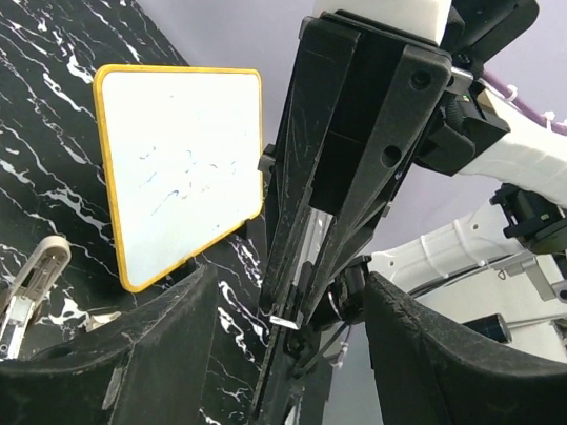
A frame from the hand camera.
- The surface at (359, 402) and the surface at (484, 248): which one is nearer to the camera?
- The closer one is the surface at (484, 248).
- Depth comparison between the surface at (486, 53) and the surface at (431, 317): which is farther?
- The surface at (486, 53) is deeper.
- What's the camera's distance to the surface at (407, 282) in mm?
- It's roughly 560 mm from the lens.
